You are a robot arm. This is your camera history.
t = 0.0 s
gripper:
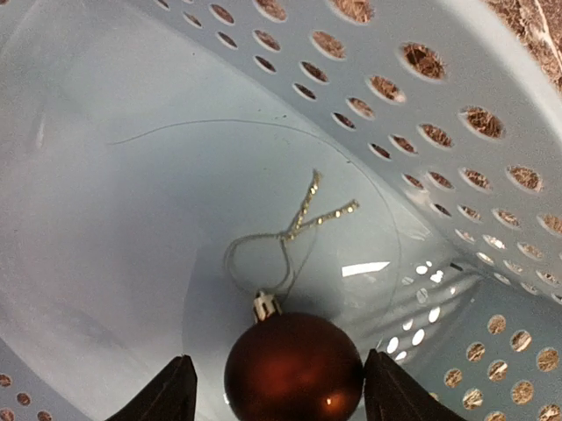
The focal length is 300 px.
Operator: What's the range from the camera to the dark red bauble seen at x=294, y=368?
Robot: Approximately 82 millimeters
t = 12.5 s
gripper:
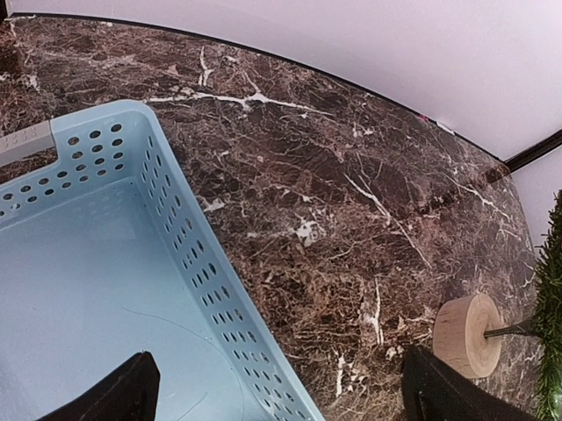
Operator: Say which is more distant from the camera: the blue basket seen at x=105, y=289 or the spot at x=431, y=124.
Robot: The spot at x=431, y=124
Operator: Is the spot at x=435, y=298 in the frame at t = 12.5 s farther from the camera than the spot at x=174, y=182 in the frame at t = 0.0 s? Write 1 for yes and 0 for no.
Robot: 1
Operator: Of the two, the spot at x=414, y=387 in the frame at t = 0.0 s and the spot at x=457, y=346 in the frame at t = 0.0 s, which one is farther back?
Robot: The spot at x=457, y=346 in the frame at t = 0.0 s
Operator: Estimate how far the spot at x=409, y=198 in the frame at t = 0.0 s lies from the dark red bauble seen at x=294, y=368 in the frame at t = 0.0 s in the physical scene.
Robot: Approximately 72 millimeters
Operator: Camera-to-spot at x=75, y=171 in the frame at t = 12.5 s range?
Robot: Approximately 183 millimeters
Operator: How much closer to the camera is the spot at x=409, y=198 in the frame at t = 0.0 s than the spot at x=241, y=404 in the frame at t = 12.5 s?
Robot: 97 millimeters
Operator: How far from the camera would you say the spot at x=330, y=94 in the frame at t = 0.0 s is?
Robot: Approximately 73 millimeters
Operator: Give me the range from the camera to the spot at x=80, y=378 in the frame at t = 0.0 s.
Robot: Approximately 118 millimeters
